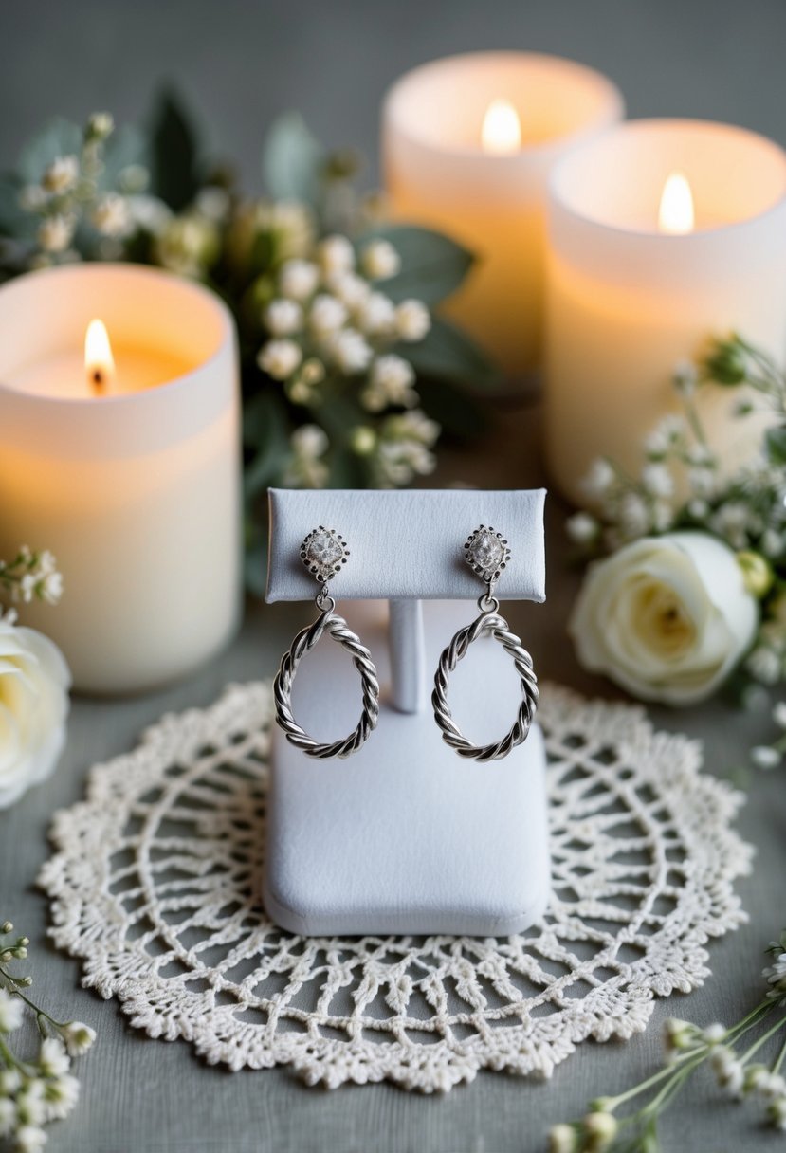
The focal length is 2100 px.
- Does the pair of silver earrings have a width larger than 6.7 cm?
- nope
- So how long's the jewelry display stand seen at (405, 773)? Report lengths in centimeters.
- 8.4 cm, roughly.
- How wide is the jewelry display stand seen at (405, 773) from the gripper's point of view? Report lengths in centimeters.
- My estimate is 5.0 cm.
- Give your best guess for how wide the white pillar candle seen at (491, 174) is. Report lengths in centimeters.
- About 6.3 cm, judging by the image.
- Please tell me how long the lace doily is. Report lengths in centimeters.
- 13.2 cm, roughly.
- Along whichever side is longest, how long is the silver twisted hoop earring seen at (326, 566)? Report lengths in centimeters.
- Looks like 4.1 cm.
- What's the actual width across the silver twisted hoop earring seen at (326, 566)? Report lengths in centimeters.
- My estimate is 1.5 cm.
- which is nearer, the silver twisted hoop earring seen at (326, 566) or the white pillar candle seen at (491, 174)
- The silver twisted hoop earring is in front.
